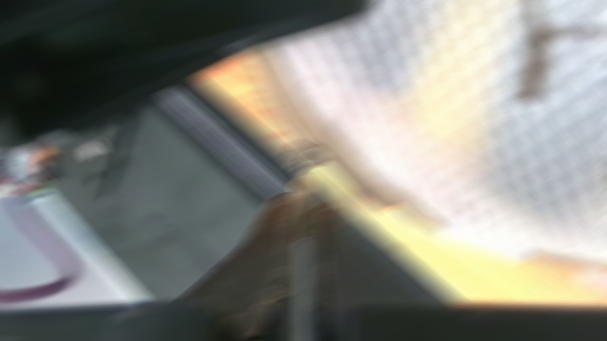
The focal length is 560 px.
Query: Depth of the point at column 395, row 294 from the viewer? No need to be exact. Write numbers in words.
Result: Nine centimetres.
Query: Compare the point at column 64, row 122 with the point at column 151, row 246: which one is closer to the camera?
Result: The point at column 64, row 122.
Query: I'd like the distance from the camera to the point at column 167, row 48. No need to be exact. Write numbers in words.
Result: Twelve centimetres.
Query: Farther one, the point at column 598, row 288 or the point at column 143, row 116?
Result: The point at column 143, row 116.
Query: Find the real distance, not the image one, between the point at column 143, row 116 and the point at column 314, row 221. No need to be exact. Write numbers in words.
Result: Twenty-one centimetres.
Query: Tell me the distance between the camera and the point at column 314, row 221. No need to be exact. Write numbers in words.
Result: Thirteen centimetres.
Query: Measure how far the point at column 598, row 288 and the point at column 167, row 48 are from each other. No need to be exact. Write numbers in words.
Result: Seventeen centimetres.
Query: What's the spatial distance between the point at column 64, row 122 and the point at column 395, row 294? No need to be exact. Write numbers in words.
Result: Seven centimetres.
